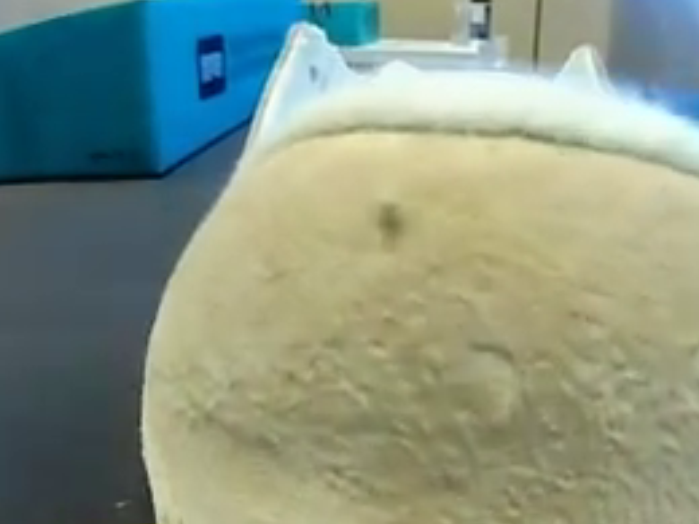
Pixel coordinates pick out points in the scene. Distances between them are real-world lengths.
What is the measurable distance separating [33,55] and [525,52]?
6.676 ft

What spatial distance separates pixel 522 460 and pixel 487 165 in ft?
0.074

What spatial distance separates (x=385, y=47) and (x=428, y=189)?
6.589ft

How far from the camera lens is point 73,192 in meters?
0.421

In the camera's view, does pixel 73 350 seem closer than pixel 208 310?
No

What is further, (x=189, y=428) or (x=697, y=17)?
(x=697, y=17)

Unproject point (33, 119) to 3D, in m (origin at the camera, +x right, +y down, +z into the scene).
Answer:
(-0.280, -0.125, 0.432)

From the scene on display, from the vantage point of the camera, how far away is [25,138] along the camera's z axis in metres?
0.443

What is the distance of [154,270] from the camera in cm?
28.6

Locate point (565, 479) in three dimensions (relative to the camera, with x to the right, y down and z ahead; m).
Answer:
(0.016, 0.017, 0.039)

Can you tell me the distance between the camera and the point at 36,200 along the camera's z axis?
1.357ft

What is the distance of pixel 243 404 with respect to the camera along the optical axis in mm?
45

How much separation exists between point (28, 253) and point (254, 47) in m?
0.350

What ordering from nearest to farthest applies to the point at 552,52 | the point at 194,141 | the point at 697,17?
the point at 194,141 < the point at 697,17 < the point at 552,52

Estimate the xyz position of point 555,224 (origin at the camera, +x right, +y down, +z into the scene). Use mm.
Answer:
(15, -3, 39)

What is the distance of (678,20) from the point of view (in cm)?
171.9

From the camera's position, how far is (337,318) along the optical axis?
4.2 centimetres

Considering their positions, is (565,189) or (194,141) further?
(194,141)

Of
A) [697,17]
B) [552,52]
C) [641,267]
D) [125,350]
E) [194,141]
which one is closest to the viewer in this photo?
[641,267]

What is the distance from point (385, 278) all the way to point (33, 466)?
0.179 meters

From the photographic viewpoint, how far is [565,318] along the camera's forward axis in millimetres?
39

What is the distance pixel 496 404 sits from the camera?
4.0 cm

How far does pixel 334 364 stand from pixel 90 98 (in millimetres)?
446
